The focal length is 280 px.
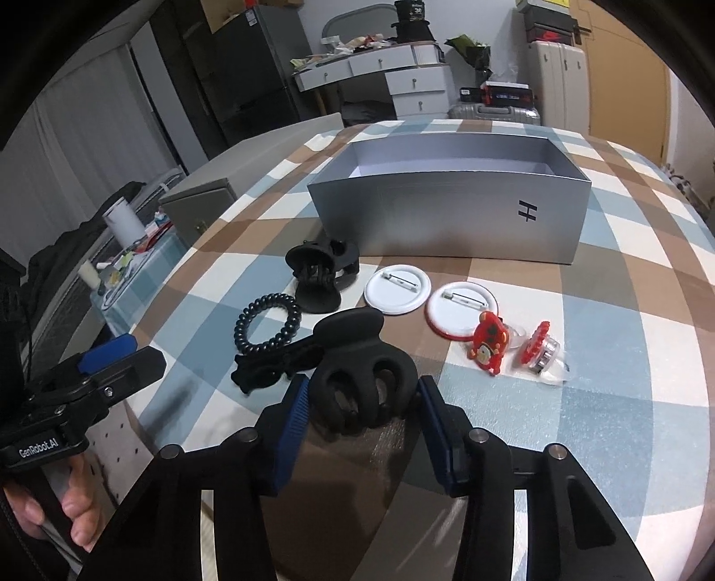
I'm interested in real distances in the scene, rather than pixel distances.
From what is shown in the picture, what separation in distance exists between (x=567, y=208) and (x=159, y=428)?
30.5cm

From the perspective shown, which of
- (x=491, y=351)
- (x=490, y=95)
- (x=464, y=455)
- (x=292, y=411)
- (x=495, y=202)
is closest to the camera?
(x=464, y=455)

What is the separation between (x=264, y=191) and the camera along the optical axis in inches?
14.90

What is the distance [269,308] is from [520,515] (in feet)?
0.65

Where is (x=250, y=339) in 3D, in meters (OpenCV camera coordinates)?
(-0.079, 0.020, 0.178)

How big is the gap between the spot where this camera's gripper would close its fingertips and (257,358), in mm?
69

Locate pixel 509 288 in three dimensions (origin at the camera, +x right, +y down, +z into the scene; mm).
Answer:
(89, -13, 152)

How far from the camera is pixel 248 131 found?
5.838ft

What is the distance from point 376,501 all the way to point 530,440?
0.07 metres

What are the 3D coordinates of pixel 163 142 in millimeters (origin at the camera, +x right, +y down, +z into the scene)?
(-2243, -1874, 2015)

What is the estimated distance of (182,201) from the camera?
491 millimetres

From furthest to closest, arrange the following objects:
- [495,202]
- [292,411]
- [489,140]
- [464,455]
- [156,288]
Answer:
1. [156,288]
2. [489,140]
3. [495,202]
4. [292,411]
5. [464,455]

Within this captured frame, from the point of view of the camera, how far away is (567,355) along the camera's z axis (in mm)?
115

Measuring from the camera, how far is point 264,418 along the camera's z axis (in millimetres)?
86

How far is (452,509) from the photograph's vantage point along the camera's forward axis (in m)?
0.09

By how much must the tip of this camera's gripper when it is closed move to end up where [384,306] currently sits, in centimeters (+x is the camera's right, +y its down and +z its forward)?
(1.0, -3.9, 3.4)

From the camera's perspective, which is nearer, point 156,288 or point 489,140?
point 489,140

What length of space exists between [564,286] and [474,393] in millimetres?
96

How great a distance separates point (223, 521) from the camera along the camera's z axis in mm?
42

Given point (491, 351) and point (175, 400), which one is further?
point (175, 400)

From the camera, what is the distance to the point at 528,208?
13.4cm

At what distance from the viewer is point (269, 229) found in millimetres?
280

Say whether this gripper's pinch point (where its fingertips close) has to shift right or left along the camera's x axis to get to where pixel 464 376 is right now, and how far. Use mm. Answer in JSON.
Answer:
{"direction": "right", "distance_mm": 47}

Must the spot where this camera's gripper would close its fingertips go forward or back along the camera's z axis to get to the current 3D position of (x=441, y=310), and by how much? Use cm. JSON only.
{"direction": "forward", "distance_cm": 2.2}

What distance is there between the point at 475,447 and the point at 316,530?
8.1 centimetres

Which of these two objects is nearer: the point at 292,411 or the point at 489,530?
the point at 489,530

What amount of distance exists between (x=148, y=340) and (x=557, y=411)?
327 millimetres
